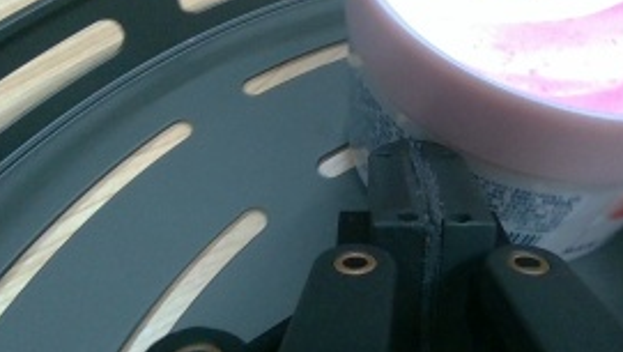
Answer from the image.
Point to the tub, then give the depth in cm. Answer 'None' if you can't see it. (594, 19), 9 centimeters
Let me know the depth of the surface at (263, 28). Measure in cm. Roughly is fine. About 18 centimeters.
